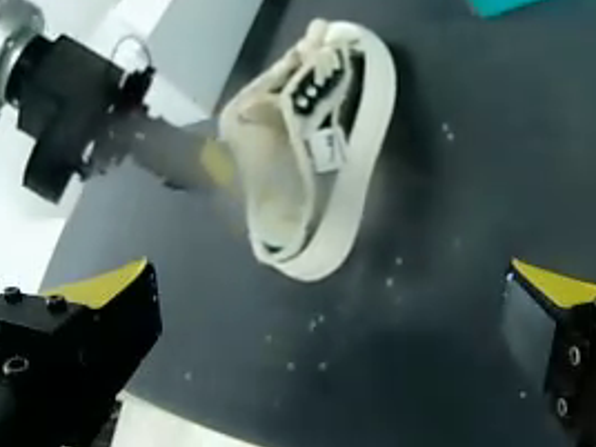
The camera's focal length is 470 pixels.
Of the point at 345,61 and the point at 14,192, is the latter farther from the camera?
yes

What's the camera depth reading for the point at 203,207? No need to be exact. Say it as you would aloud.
twenty-one inches

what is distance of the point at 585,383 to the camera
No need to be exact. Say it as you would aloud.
three inches

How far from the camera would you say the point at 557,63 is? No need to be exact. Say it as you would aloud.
twelve inches

